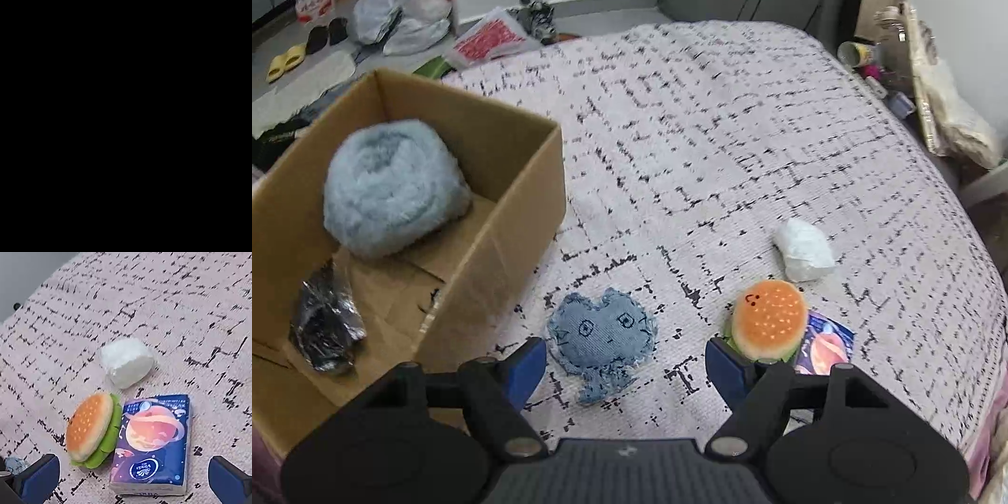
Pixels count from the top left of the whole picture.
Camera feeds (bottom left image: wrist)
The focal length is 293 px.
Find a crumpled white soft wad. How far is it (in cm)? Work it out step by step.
Location: (127, 361)
Edges: (104, 374), (148, 346)
Span in the image = sqrt((148 - 104)^2 + (374 - 346)^2) = 52 px
Real span: about 4.4 cm
Distance from the camera = focal length * real span / span in the image = 293 * 4.4 / 52 = 24.8 cm
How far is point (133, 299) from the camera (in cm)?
35.5
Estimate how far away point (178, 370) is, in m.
0.255
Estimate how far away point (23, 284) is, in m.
1.376
